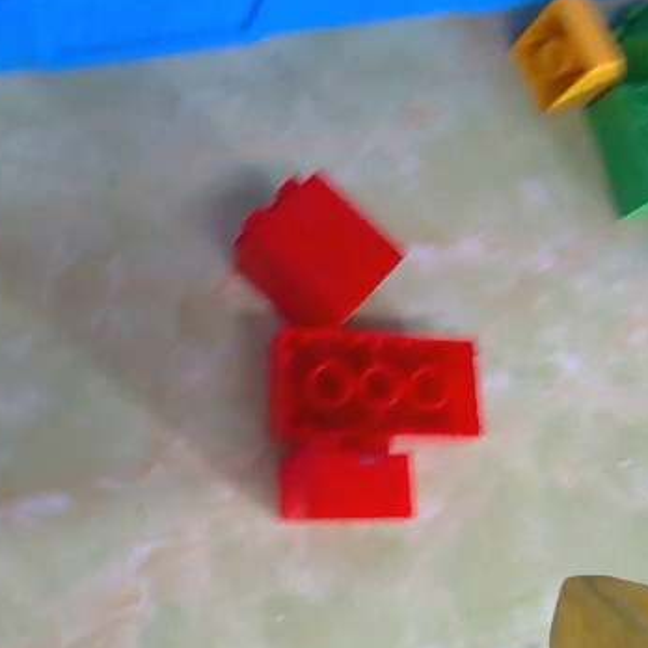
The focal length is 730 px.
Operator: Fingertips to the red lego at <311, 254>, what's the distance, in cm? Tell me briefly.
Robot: 14.0 centimeters in a straight line.
